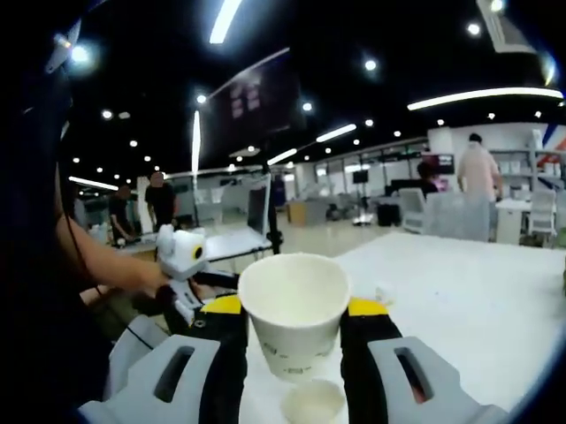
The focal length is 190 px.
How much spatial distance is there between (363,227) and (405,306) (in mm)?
4434

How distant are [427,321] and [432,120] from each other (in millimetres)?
5272

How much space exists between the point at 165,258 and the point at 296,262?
223 mm

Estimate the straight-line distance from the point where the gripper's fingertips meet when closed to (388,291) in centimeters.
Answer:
34.3

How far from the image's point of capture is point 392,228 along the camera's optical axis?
12.939ft

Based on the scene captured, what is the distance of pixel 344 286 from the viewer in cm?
9.1

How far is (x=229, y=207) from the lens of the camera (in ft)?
20.800

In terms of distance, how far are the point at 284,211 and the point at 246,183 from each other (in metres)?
1.675

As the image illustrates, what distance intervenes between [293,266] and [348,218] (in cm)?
589.9

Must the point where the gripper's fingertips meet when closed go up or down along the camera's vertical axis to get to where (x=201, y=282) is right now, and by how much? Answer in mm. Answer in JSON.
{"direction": "down", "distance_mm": 62}

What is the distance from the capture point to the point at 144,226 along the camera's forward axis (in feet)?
15.737

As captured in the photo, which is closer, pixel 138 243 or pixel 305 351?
pixel 305 351

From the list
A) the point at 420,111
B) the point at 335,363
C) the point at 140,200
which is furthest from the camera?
the point at 140,200

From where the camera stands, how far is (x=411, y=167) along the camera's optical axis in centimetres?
469.6

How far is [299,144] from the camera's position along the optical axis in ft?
17.985

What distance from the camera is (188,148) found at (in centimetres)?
443.2

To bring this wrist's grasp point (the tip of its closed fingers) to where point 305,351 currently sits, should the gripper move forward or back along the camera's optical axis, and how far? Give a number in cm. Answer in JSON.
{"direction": "back", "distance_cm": 4.7}

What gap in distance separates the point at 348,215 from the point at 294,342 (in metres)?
5.891

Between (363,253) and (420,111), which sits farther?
(420,111)

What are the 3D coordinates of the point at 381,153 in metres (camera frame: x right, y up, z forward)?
(2.848, 1.966, 5.245)

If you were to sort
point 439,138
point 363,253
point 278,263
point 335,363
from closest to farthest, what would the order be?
point 278,263
point 335,363
point 363,253
point 439,138

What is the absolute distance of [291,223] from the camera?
6074 mm

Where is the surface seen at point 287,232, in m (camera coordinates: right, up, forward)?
(-0.104, -0.469, 4.955)

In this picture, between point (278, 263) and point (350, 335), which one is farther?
point (278, 263)

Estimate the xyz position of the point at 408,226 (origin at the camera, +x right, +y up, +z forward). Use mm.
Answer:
(1378, -137, 1918)

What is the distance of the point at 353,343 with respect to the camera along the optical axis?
0.066 metres

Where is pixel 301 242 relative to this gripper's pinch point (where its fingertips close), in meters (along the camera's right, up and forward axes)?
(0.187, -0.528, 3.831)
